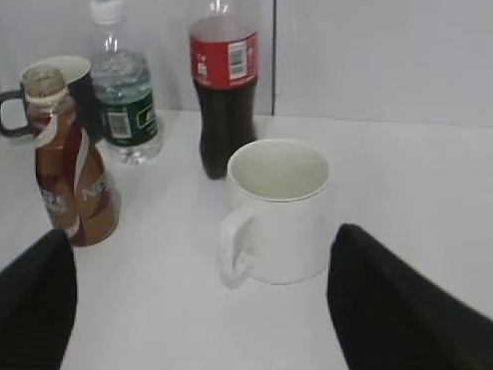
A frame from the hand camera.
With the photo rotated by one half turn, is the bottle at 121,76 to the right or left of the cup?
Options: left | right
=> right
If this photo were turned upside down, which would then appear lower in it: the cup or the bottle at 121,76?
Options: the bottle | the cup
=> the bottle
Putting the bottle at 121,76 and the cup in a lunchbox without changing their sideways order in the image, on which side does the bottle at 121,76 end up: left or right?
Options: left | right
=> left
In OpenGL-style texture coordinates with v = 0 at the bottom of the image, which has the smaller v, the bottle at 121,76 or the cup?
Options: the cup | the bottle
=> the cup
